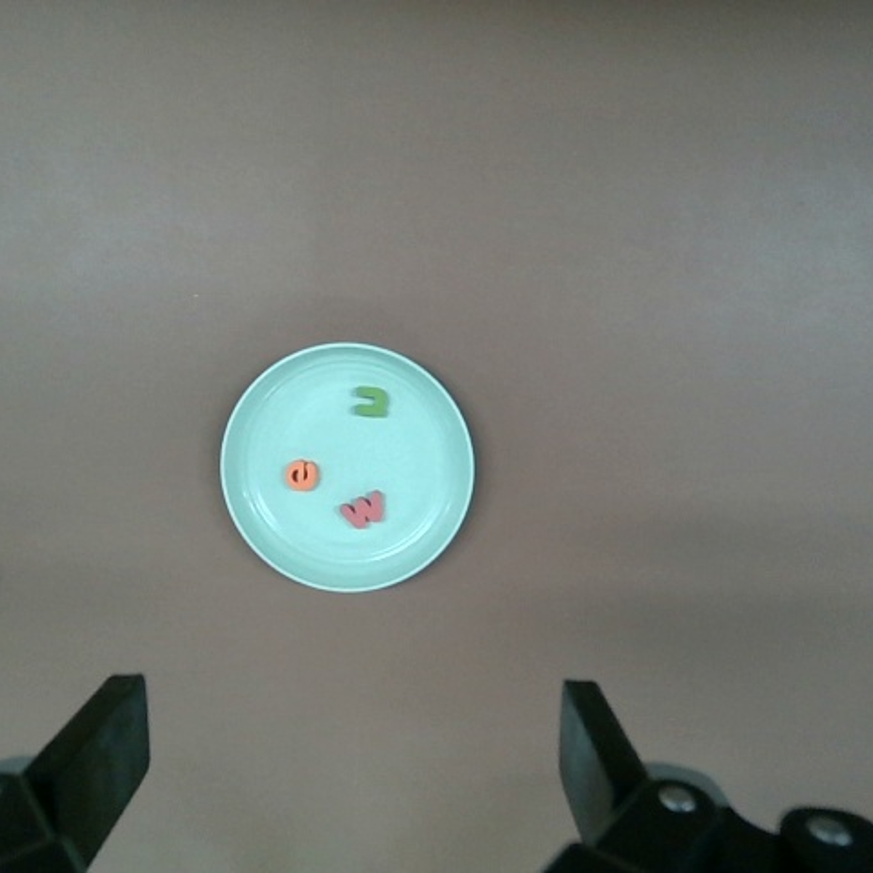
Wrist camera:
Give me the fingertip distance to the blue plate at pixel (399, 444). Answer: 40.9 centimeters
